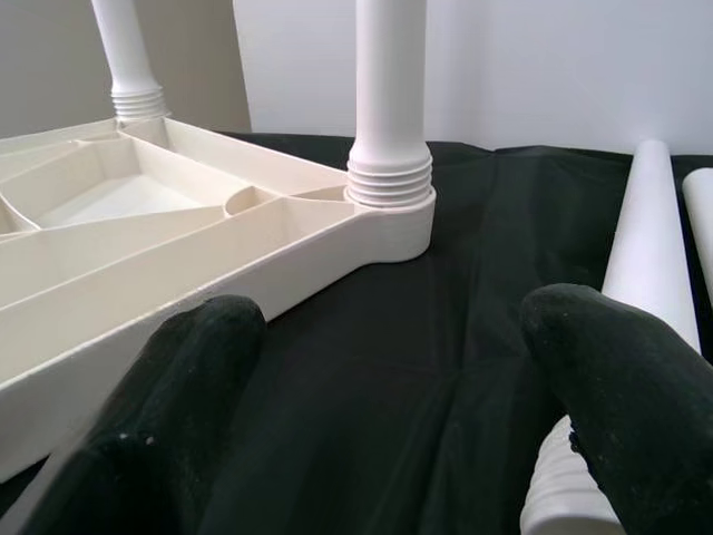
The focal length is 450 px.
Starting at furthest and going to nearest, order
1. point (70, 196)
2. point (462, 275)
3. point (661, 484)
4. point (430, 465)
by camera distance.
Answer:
point (70, 196)
point (462, 275)
point (430, 465)
point (661, 484)

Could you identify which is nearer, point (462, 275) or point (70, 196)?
point (462, 275)

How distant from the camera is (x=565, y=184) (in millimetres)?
336

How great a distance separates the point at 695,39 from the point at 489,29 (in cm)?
14.6

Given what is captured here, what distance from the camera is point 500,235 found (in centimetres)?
27.2

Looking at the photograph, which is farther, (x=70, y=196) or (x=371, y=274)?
(x=70, y=196)

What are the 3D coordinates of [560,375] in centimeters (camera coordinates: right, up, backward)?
(3.8, -2.1, -8.4)

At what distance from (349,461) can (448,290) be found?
0.113 m

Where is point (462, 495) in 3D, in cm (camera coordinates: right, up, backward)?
(3.1, -6.8, -13.1)

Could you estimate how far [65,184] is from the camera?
350mm

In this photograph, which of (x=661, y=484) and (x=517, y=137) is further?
(x=517, y=137)

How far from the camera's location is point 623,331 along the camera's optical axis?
7.2 cm

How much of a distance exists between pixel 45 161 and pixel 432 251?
0.301 meters

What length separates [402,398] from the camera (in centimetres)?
16.8

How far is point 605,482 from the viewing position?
2.88 inches

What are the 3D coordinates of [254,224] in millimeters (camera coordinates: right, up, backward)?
(-58, 21, -254)

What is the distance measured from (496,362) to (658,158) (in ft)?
0.816

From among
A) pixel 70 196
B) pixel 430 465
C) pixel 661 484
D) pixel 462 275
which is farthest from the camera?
pixel 70 196

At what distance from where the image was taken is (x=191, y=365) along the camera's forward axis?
0.069 metres

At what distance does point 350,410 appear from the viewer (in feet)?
0.536

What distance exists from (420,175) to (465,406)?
0.134 metres

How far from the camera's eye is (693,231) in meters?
0.262

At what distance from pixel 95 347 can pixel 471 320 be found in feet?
0.500
